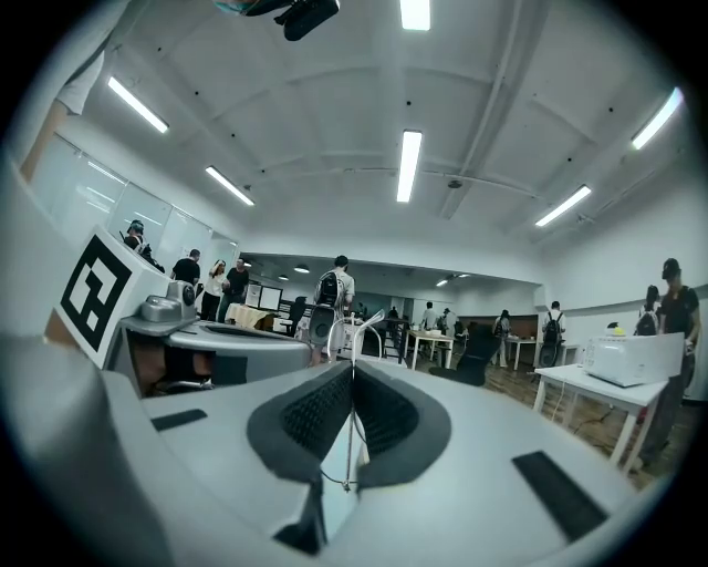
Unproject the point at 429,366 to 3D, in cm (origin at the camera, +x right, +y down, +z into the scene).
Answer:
(176.8, 194.5, 337.2)

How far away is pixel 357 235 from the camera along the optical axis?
3.697m

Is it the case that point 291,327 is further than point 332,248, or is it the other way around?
point 332,248

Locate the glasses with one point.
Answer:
(352, 367)

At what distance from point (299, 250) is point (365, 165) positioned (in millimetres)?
2369

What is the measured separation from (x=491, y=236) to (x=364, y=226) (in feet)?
10.024

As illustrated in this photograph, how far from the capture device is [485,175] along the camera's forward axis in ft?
6.883

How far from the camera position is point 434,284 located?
524.9 cm

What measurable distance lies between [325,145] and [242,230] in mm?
3324

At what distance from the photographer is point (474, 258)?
3187 millimetres

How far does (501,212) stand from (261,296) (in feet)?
17.002

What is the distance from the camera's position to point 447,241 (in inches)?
132.12

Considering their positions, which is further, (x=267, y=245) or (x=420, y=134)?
(x=267, y=245)

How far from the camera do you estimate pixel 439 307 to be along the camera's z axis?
5100 mm

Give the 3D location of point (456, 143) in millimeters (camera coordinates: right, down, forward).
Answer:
(1541, -2040, 1813)

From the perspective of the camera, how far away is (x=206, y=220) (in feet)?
9.901

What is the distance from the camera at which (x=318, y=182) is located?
10.860 feet
